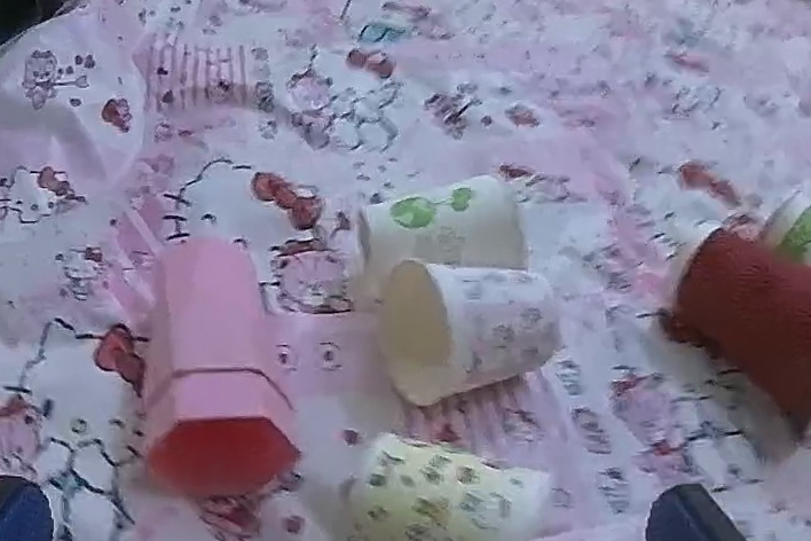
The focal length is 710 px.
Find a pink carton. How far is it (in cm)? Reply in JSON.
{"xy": [218, 415], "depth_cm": 27.5}
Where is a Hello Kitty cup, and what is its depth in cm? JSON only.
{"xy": [454, 327], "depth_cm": 31.4}
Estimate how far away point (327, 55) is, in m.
0.602
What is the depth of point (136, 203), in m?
0.422
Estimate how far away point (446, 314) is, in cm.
31.6
